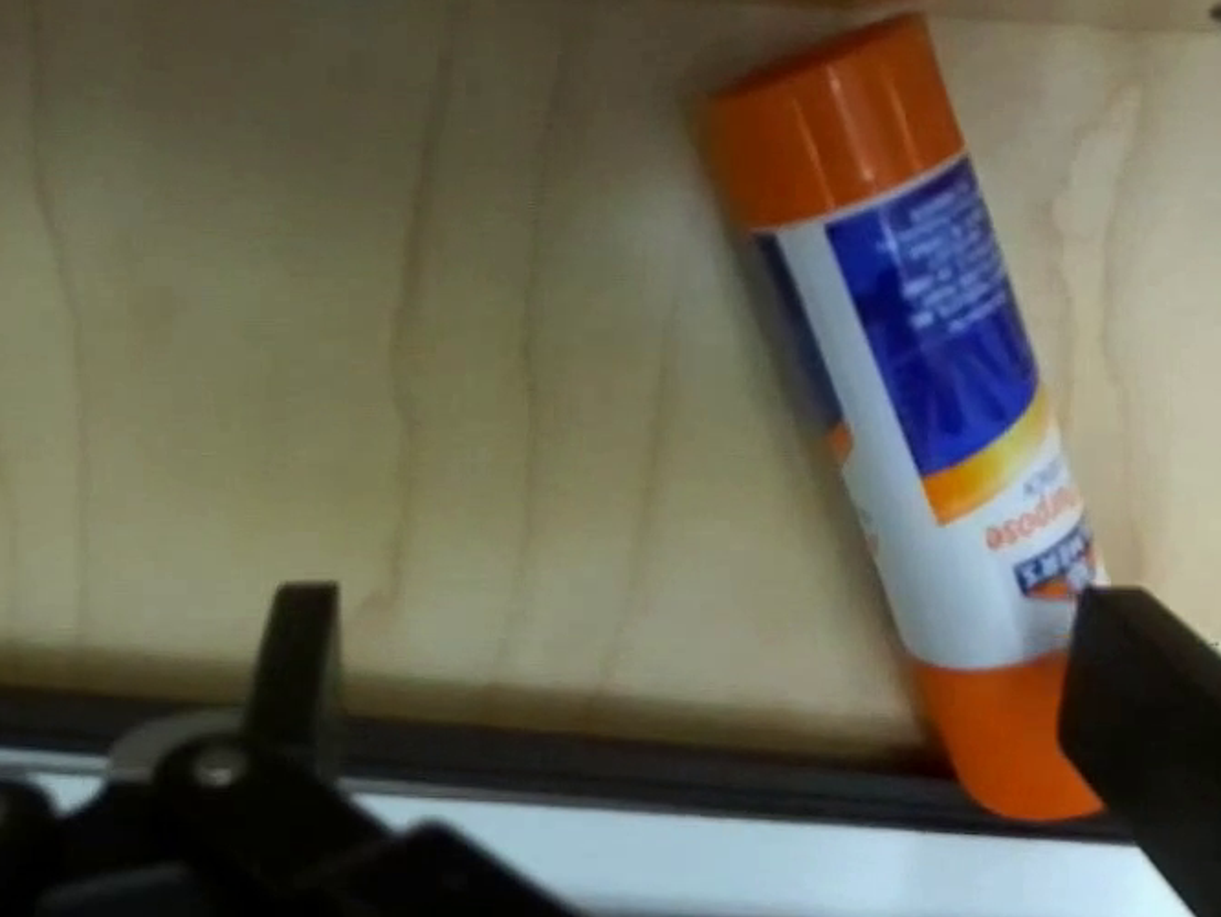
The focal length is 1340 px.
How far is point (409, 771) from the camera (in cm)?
18.9
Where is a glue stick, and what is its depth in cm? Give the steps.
Position in the image: (921, 365)
Edge pixels: (801, 53), (1054, 820)
Size in pixels = sqrt((1054 - 801)^2 + (820 - 53)^2) = 808 px
Actual size: about 10.5 cm
Depth = focal length * actual size / size in pixels = 1340 * 10.5 / 808 = 17.4 cm
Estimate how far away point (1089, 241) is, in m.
0.18
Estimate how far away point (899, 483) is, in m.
0.17
